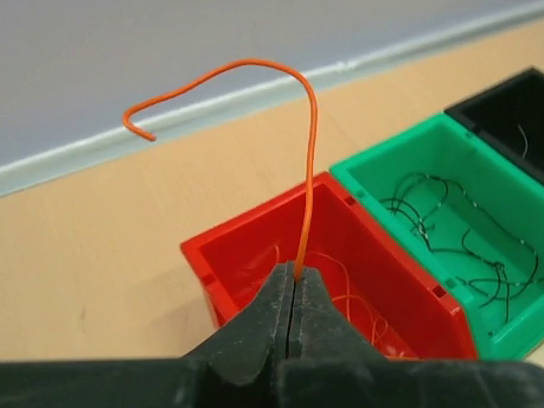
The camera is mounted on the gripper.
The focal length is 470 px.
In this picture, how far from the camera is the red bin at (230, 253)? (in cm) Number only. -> 32.7
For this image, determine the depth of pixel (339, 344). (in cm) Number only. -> 8.1
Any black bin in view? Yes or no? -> Yes.
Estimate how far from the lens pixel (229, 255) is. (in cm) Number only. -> 32.8
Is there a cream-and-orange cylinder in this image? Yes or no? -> No.
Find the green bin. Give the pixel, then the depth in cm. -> (528, 312), 30.0 centimetres
